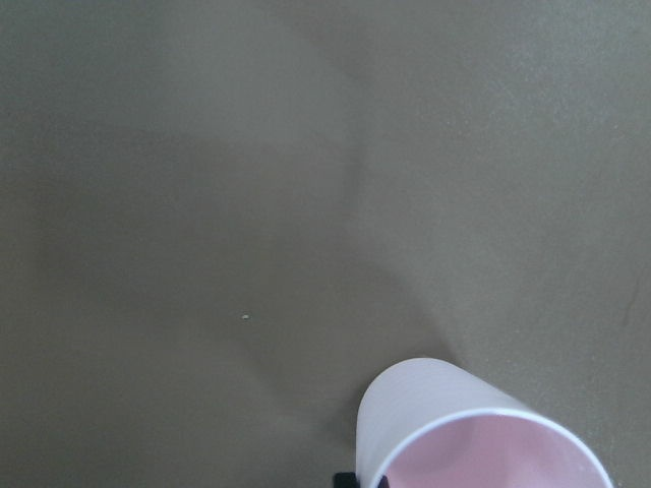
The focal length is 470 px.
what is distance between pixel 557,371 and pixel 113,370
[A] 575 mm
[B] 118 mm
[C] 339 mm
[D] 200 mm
D
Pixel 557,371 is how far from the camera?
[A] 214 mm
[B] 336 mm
A
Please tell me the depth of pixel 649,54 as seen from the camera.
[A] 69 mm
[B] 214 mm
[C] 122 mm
B
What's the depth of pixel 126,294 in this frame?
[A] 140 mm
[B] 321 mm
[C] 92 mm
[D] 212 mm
D
